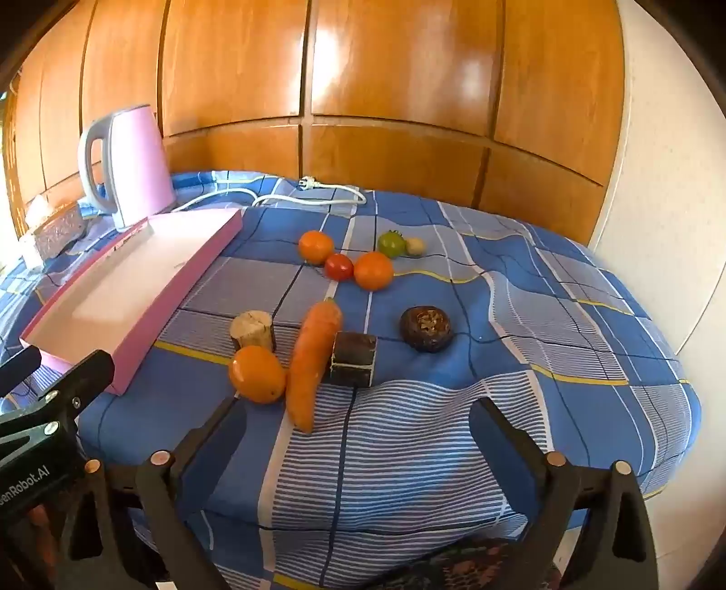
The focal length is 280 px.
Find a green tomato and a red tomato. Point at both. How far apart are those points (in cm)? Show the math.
Green tomato: pixel (391, 244), depth ≈ 32.5 cm
Red tomato: pixel (339, 267), depth ≈ 27.7 cm
Difference across the image ≈ 7.0 cm
Depth difference = 32.5 - 27.7 = 4.8 cm
Straight-line distance = sqrt(difference across the image^2 + depth difference^2) = sqrt(7.0^2 + 4.8^2) = 8.5 cm
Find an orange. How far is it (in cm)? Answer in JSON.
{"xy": [258, 376], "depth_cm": 15.7}
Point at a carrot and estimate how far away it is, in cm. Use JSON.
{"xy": [323, 318], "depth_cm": 20.0}
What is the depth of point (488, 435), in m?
0.09
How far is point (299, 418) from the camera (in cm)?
15.3
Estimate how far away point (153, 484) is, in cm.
5.0
